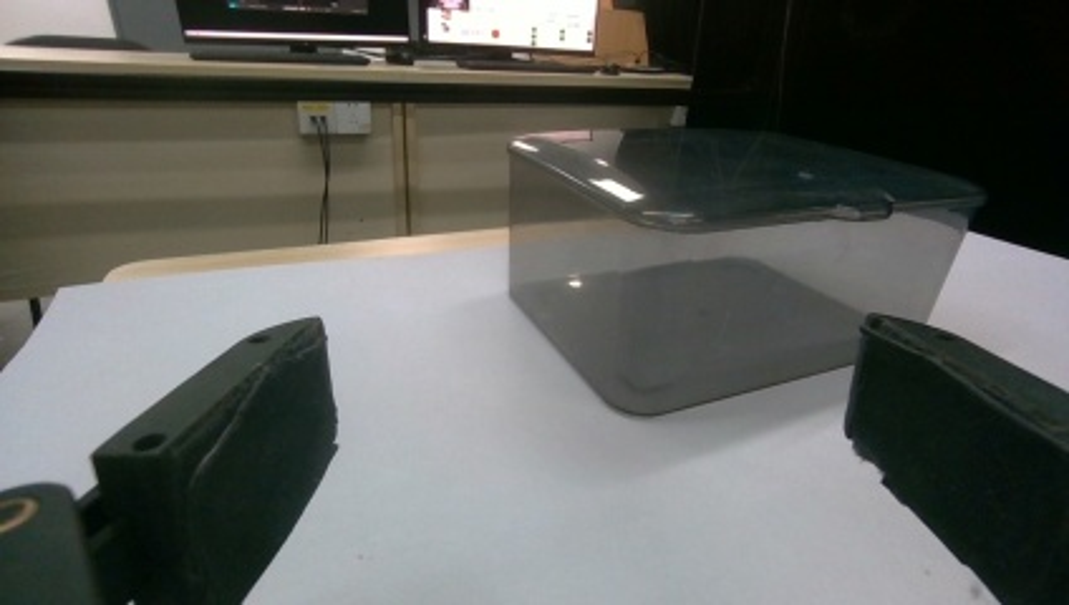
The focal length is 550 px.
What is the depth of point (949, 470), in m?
0.07
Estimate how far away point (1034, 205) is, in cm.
107.6
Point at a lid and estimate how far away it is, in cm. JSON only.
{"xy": [684, 180], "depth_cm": 25.3}
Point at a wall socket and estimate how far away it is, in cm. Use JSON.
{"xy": [346, 114], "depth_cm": 133.5}
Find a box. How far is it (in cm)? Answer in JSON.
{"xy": [714, 245], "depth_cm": 22.7}
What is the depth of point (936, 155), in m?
1.23
